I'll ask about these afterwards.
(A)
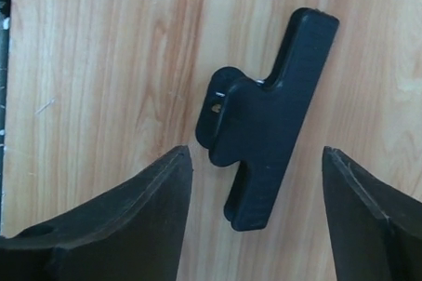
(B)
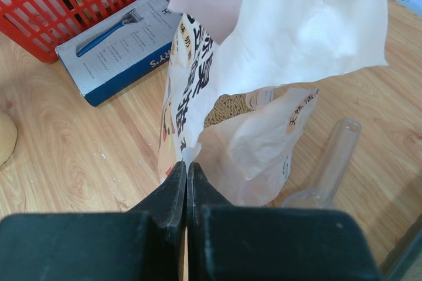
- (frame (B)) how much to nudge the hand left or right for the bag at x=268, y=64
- right: 3.9cm
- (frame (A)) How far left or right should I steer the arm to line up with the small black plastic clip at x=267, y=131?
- right: 1.0cm
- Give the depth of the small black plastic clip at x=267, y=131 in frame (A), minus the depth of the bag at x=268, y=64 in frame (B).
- 6.8cm
